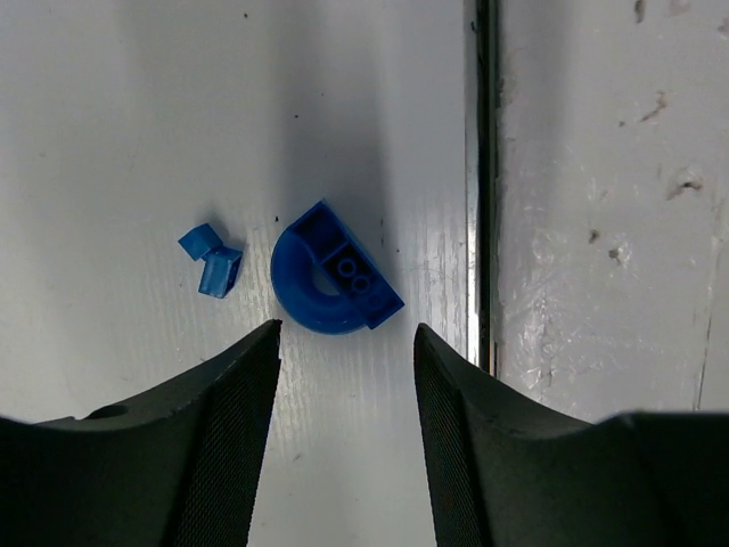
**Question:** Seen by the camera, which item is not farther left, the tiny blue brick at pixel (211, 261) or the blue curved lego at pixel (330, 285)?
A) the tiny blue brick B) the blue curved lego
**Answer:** B

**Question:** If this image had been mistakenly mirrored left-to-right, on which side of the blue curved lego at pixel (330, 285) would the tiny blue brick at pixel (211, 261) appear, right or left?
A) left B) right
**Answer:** B

